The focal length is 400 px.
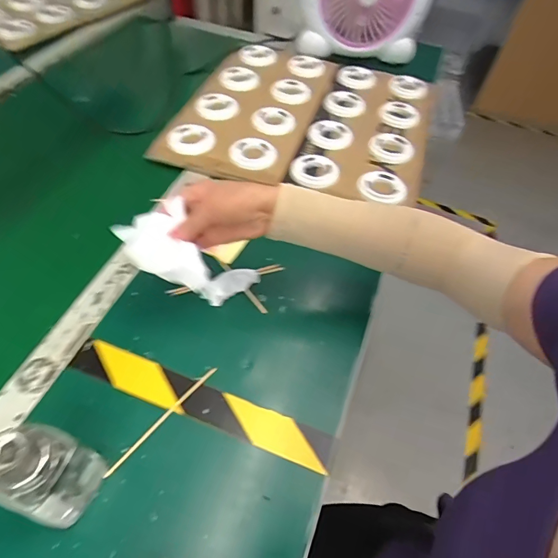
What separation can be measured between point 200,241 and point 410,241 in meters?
0.219

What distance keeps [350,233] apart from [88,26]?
1.078 m

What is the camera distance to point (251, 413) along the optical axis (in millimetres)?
408

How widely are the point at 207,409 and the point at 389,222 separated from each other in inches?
10.62

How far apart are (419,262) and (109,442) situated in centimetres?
36.0

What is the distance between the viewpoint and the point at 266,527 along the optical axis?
351 mm

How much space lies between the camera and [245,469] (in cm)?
37.7

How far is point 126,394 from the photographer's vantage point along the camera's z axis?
1.356 ft

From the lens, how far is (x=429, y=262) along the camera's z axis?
16.25 inches

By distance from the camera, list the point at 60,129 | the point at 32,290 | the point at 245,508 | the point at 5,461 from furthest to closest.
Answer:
1. the point at 32,290
2. the point at 60,129
3. the point at 245,508
4. the point at 5,461

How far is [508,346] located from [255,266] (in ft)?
1.034

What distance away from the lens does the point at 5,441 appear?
26.8 cm

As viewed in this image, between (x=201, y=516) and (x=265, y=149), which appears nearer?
(x=201, y=516)

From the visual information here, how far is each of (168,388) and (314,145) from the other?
0.489 m

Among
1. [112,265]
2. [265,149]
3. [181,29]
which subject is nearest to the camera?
[112,265]

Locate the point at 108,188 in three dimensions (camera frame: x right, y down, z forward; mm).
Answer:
(-377, -200, 880)

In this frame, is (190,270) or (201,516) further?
(190,270)

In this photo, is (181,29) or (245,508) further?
(181,29)

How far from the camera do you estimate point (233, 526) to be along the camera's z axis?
350mm

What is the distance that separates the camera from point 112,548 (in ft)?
1.091

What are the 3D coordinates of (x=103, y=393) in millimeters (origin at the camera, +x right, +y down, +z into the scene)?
(-185, 121, 412)

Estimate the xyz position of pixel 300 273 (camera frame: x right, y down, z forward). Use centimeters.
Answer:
(2.8, -0.8, 52.9)

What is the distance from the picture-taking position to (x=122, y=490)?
1.172 feet
